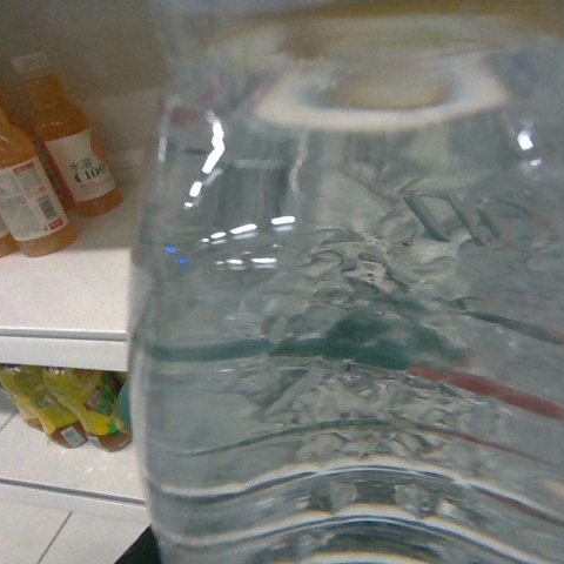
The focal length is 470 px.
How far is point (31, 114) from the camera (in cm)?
57.1
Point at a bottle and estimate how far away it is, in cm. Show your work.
Location: (61, 123)
Edges: (44, 143), (88, 120)
Size in pixels = sqrt((88 - 44)**2 + (143 - 120)**2) = 50 px
True size ~ 5.9 cm
Distance from the camera = focal length * true size / size in pixels = 470 * 5.9 / 50 = 55.5 cm
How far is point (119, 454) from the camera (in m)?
0.681
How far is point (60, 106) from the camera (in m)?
0.568
